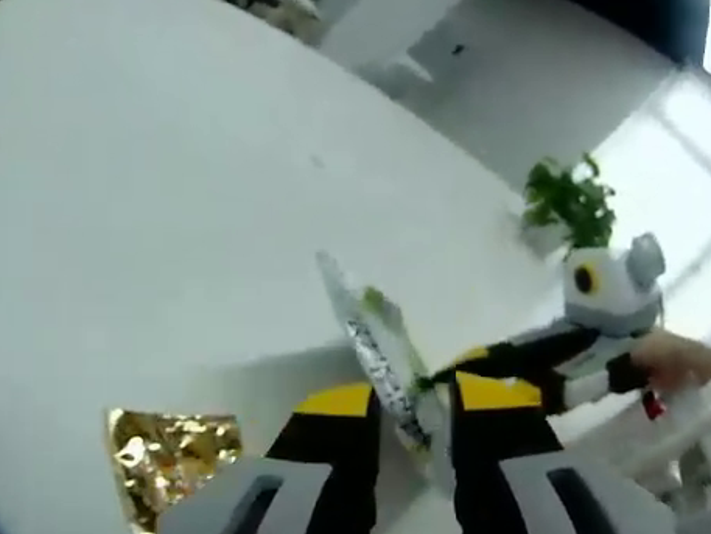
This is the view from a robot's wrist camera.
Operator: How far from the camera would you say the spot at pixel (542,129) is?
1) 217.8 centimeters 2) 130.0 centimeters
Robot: 1
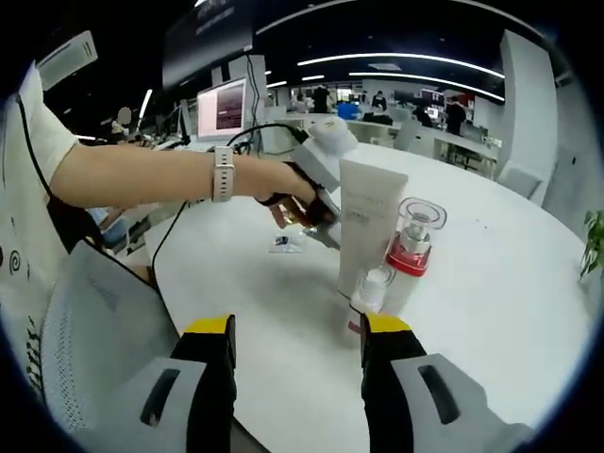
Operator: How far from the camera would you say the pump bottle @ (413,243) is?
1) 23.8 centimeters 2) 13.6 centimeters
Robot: 2
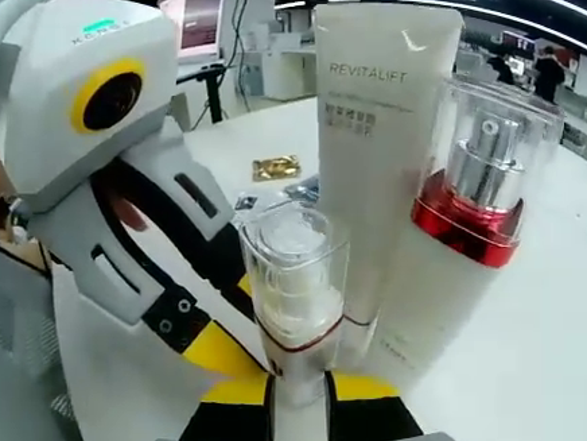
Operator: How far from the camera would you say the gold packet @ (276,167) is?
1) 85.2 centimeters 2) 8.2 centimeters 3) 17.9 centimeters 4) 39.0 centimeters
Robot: 4
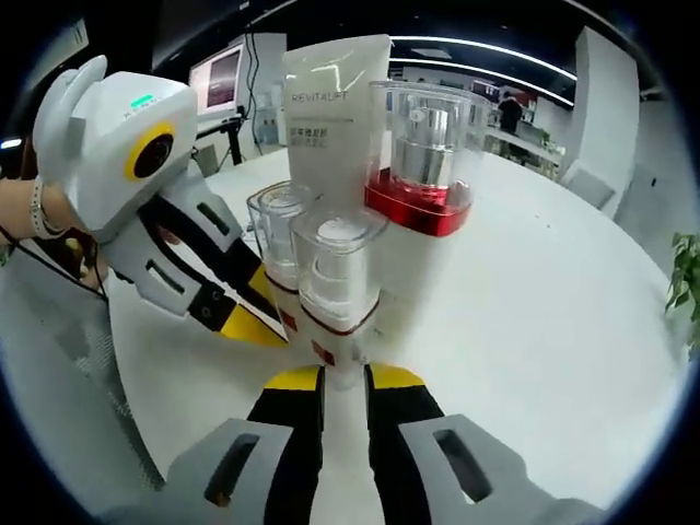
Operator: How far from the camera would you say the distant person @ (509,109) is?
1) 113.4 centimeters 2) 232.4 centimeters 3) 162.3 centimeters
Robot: 2
